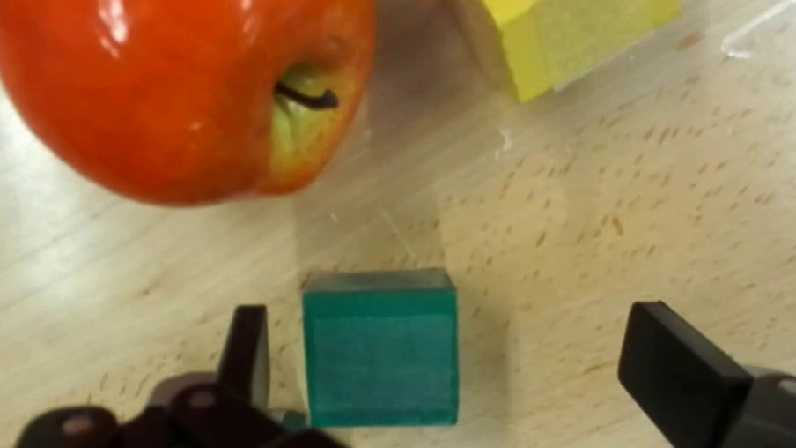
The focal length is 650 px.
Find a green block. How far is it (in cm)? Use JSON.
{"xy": [381, 314], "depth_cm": 16.4}
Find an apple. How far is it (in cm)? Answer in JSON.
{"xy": [186, 85], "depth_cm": 11.4}
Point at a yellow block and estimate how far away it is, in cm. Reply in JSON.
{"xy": [545, 30], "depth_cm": 13.8}
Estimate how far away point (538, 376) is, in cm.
19.4
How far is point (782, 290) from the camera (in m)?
0.184
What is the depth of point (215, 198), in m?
0.133
